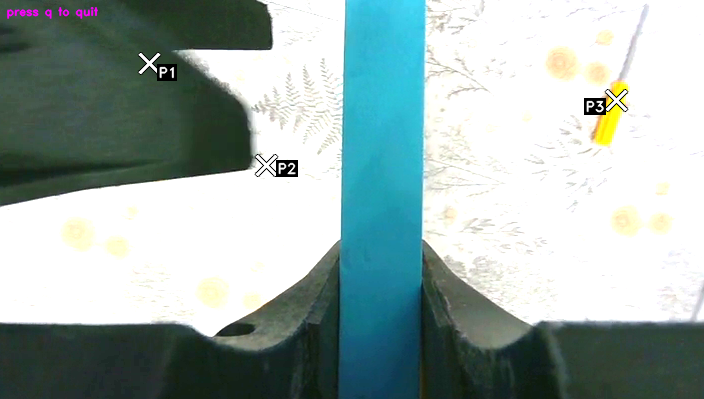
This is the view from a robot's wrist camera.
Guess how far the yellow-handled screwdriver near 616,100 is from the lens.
about 42.5 centimetres
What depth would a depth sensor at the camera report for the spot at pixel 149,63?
about 6.7 centimetres
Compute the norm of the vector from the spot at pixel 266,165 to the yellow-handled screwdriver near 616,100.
about 36.5 centimetres
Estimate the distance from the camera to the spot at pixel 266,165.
about 44.7 centimetres
